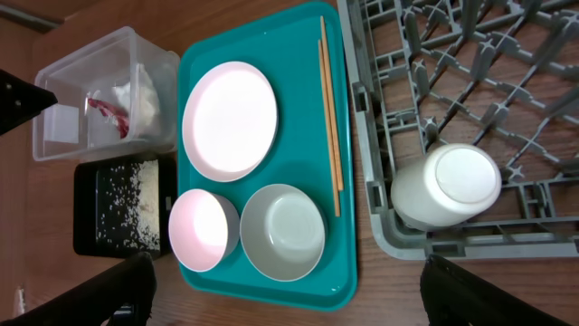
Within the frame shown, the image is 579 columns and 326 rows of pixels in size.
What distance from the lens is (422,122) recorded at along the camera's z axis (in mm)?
334

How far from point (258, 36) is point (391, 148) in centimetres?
27.1

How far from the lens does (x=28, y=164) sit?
812 mm

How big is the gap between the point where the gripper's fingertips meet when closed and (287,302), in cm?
33.5

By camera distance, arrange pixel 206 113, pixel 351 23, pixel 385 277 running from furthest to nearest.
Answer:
1. pixel 206 113
2. pixel 385 277
3. pixel 351 23

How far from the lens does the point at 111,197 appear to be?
0.611 m

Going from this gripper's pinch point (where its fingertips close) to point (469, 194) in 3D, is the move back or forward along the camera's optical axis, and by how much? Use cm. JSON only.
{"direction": "forward", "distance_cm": 12.5}

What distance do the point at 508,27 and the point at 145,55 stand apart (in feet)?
1.598

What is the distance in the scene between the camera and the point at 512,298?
65 millimetres

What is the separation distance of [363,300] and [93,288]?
35.0 centimetres

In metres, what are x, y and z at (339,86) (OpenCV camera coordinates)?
(0.069, -0.098, 0.383)

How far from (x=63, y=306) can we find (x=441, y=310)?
0.309 ft

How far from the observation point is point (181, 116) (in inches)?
20.24

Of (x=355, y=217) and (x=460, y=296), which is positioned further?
(x=355, y=217)

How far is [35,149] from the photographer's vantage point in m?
0.572

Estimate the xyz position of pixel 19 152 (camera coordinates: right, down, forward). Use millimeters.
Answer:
(-749, -26, 814)

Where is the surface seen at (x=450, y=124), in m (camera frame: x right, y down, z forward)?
(0.182, -0.041, 0.324)

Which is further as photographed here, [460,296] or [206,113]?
[206,113]

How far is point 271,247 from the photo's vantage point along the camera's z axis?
1.346ft

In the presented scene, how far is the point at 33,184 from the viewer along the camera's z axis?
31.08 inches

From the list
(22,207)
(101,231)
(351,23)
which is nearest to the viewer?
(351,23)

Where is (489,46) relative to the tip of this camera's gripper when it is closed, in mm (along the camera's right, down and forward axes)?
(162, -127, 137)

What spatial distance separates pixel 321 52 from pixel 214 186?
0.265 m

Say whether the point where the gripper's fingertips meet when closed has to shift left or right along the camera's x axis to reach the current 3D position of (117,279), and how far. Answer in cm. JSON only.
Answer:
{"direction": "left", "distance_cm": 4.4}

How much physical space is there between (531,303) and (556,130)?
169 millimetres

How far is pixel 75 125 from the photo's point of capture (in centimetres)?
63.8
